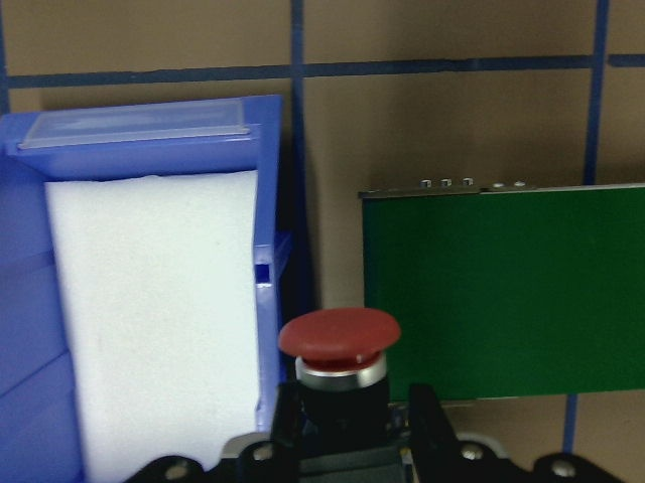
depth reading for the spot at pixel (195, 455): 40 centimetres.
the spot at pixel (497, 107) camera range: 38 centimetres.
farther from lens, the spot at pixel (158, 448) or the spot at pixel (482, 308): The spot at pixel (158, 448).
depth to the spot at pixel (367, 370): 14 centimetres.
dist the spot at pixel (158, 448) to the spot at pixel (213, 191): 22 centimetres.
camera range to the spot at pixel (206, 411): 39 centimetres.
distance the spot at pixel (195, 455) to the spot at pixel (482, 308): 27 centimetres.
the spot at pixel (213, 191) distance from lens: 36 centimetres.
